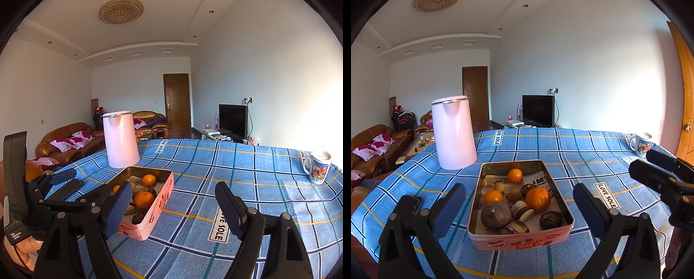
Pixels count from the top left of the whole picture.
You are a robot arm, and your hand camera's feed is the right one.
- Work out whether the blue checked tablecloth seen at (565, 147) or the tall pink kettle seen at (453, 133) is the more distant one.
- the blue checked tablecloth
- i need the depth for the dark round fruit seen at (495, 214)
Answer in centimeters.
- I'd estimate 16 cm.
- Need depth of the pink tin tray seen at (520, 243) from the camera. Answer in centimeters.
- The camera is 14 cm from the pink tin tray seen at (520, 243).
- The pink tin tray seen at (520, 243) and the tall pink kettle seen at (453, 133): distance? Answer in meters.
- About 0.32 m.
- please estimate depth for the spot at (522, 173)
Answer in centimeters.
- Approximately 31 cm.
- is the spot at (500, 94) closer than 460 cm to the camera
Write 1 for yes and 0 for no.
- 1
